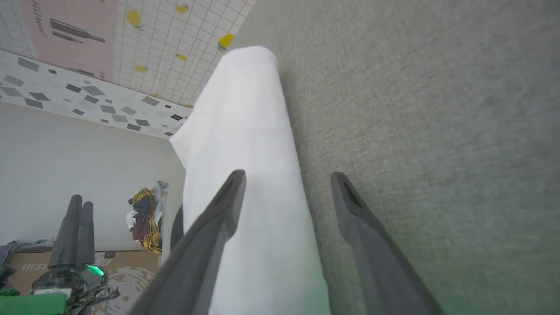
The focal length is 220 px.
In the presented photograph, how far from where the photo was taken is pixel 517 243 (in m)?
0.056
